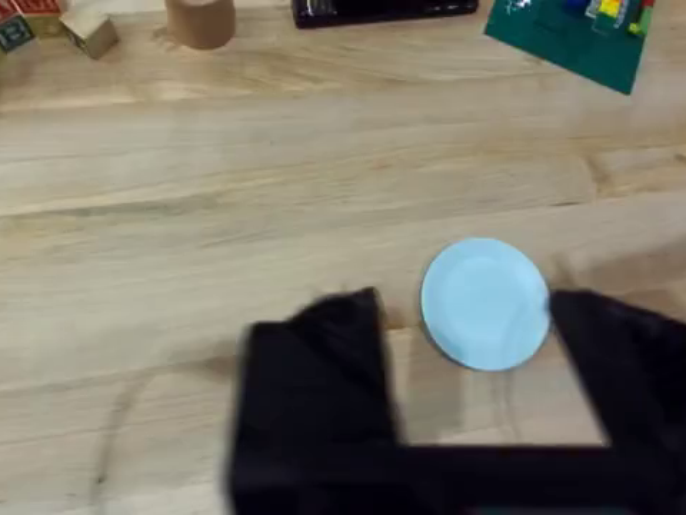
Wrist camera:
Camera distance of the blue plate at (486, 303), in centimetres? Tell me briefly.
The depth of the blue plate at (486, 303) is 45.0 cm.
For this photo, is the point at (502, 112) or the point at (0, 200) closer to the camera? Use a full sentence.
Looking at the point at (502, 112) and the point at (0, 200), what sits nearer the lens is the point at (0, 200).
If I drew a straight line from the point at (502, 112) to the blue plate at (486, 303), how long would it be, in centimetres? Use a full sentence.
The Euclidean distance from the point at (502, 112) to the blue plate at (486, 303) measures 19.1 cm.
